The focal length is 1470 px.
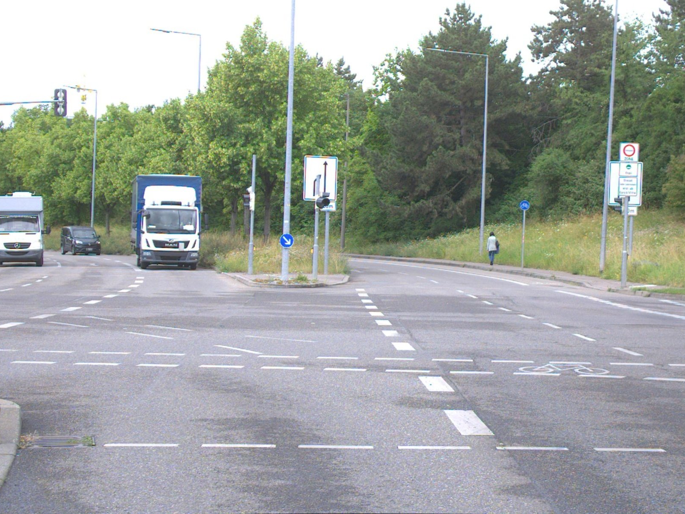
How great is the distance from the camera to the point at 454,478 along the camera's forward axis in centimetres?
911

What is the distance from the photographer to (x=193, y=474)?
30.3 feet

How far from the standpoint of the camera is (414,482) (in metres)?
8.92

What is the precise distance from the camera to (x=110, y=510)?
8.11 metres

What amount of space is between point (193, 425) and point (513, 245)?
65.0 metres

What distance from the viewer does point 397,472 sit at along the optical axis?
9367mm

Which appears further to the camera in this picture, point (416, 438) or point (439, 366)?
point (439, 366)

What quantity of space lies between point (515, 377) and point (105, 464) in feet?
23.6

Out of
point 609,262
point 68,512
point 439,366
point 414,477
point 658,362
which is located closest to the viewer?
point 68,512

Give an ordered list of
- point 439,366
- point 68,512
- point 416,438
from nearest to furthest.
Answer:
point 68,512 → point 416,438 → point 439,366

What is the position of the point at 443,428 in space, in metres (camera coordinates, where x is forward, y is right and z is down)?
(11.44, 0.79, 1.33)

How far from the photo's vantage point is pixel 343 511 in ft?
26.2

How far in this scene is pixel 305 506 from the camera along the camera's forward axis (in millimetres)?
8207

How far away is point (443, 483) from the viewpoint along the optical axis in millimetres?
8894

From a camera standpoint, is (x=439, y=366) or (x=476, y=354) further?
(x=476, y=354)

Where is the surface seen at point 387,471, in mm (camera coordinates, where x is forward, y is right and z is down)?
(9357, 289, 1361)

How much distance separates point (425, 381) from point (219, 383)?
212 cm

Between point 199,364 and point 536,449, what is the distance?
7.05 meters

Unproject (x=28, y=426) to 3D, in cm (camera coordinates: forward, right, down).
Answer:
(1073, -229, 123)

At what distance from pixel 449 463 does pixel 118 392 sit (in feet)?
15.5

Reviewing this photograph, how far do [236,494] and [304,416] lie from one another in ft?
11.7

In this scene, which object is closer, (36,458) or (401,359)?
(36,458)

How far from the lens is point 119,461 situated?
382 inches
